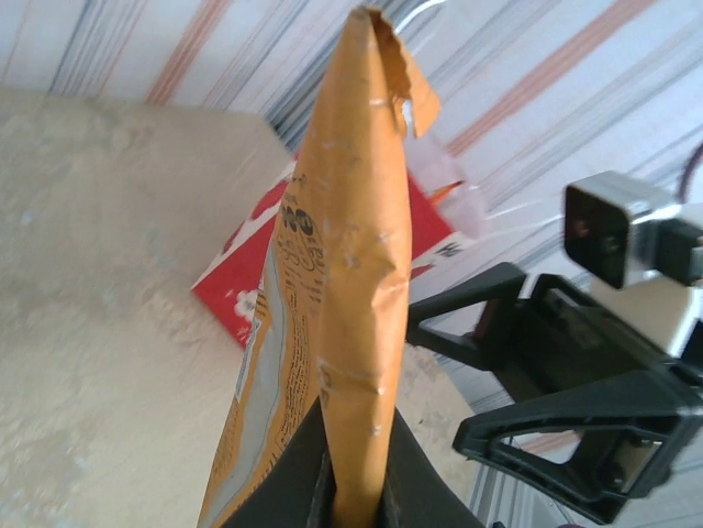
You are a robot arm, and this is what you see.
range to the point at column 538, row 165 (centimeters)	67.9
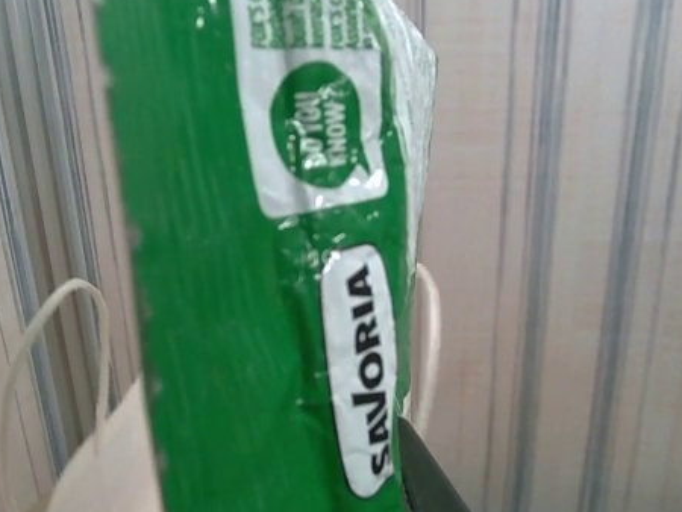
range to the point at column 602, row 321 (centimeters)	54.9
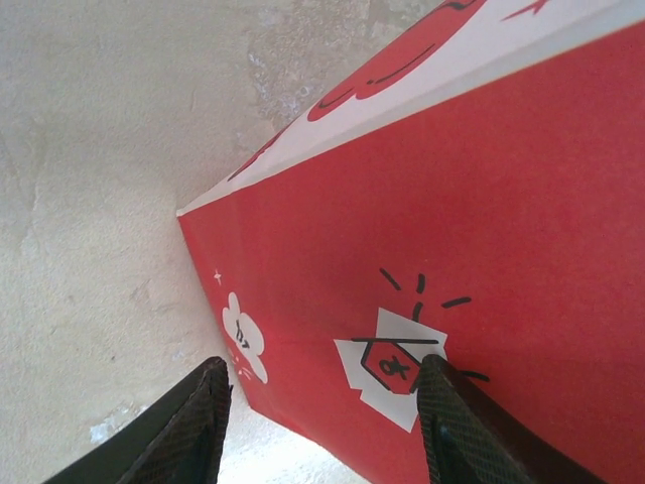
range to the point at column 428, row 250 (centimeters)	8.0
